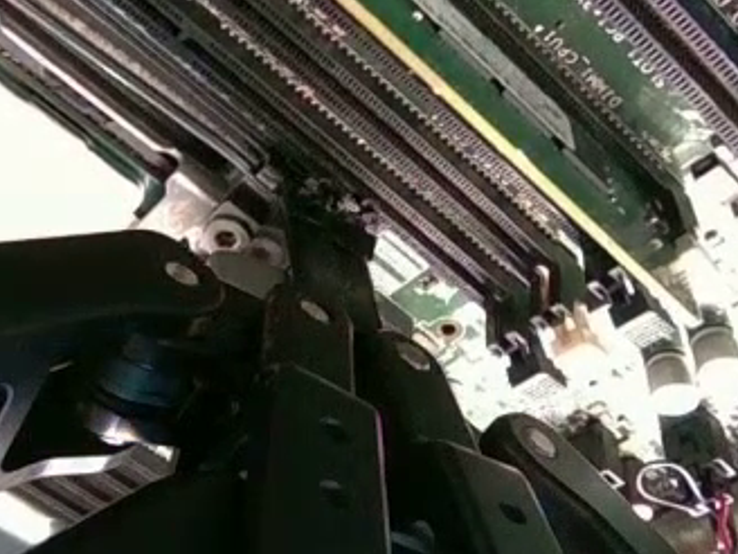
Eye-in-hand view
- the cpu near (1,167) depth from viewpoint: 15 cm
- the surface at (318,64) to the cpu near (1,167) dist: 6 cm
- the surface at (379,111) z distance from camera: 14 cm
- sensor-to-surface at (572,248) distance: 15 cm
